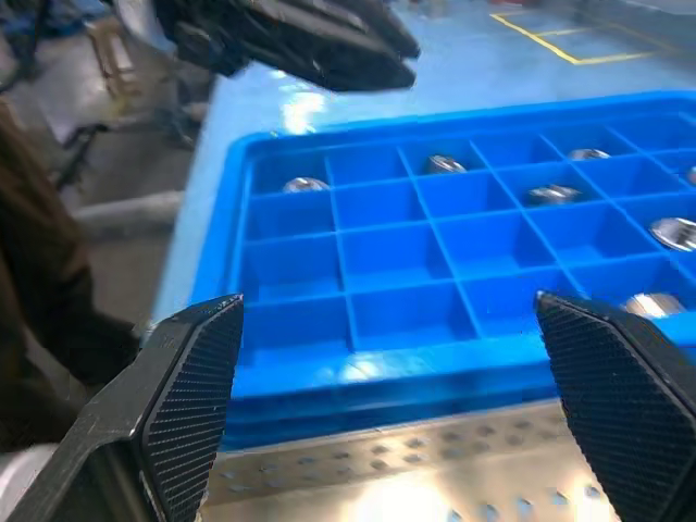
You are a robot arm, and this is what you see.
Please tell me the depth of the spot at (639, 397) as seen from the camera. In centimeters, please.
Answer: 6.8 centimeters
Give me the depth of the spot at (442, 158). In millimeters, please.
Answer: 306 millimeters
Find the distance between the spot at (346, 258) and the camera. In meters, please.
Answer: 0.247 meters
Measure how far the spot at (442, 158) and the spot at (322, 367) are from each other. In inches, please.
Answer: 7.7 inches
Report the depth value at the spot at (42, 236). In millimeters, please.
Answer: 765 millimeters
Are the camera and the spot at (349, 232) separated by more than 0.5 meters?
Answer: Nope
